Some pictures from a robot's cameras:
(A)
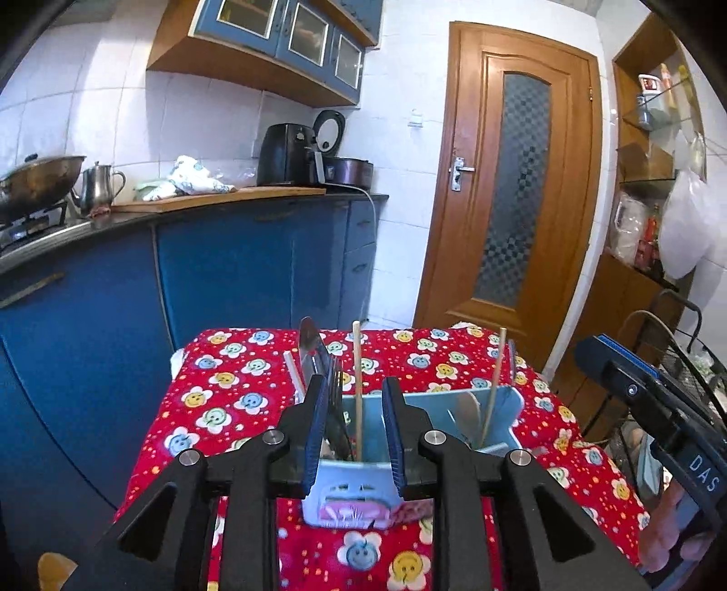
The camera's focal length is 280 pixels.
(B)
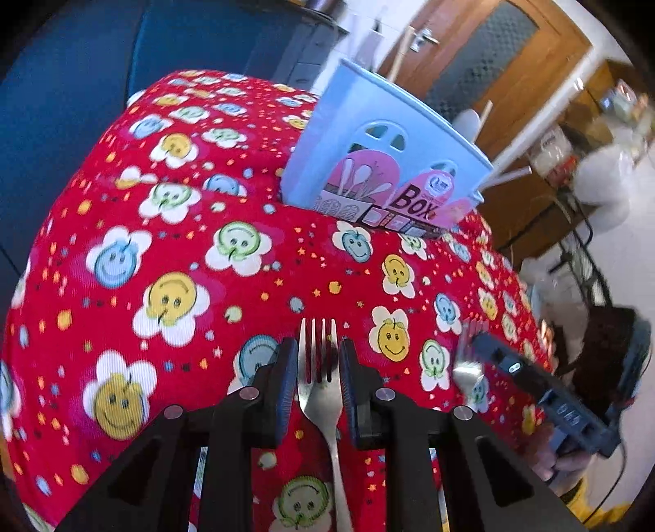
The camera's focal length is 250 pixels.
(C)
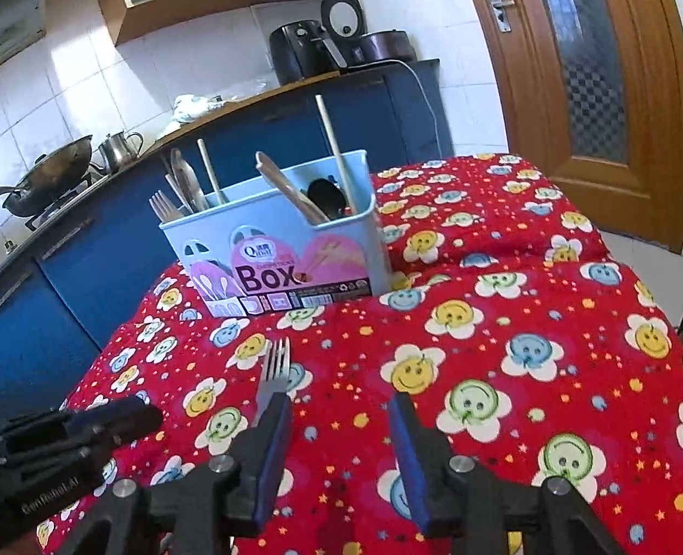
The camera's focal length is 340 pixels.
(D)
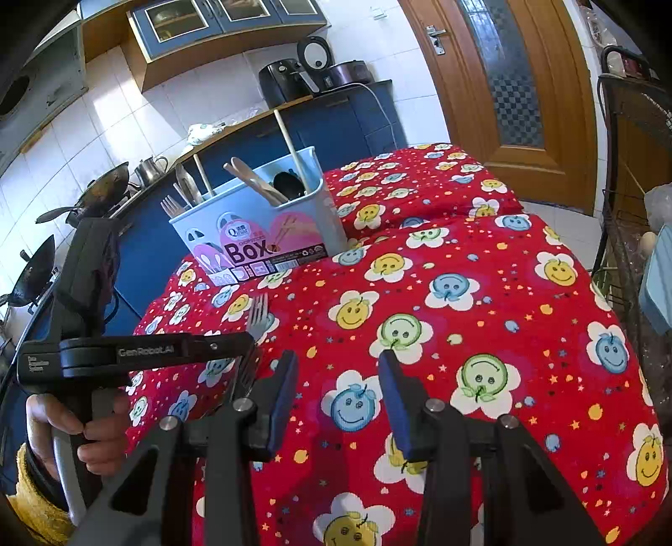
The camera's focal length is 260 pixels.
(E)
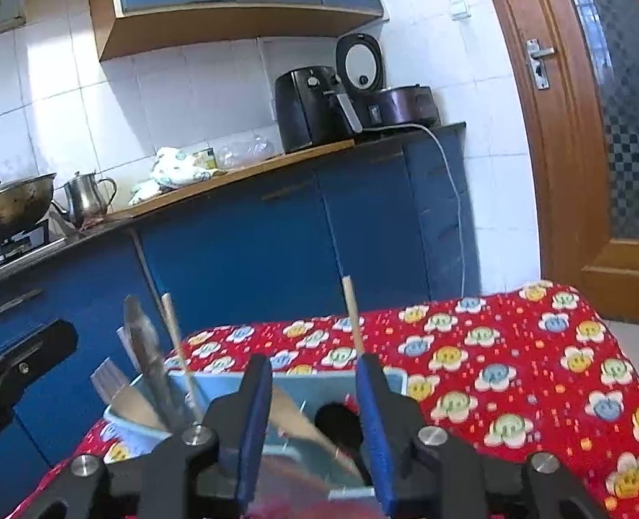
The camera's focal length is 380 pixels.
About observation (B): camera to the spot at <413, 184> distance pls around 17.6 cm
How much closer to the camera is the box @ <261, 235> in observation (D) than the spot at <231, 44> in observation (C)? 88.4 cm
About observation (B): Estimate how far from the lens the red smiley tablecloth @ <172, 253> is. around 12.1 cm
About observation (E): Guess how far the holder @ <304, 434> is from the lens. around 20.1 cm
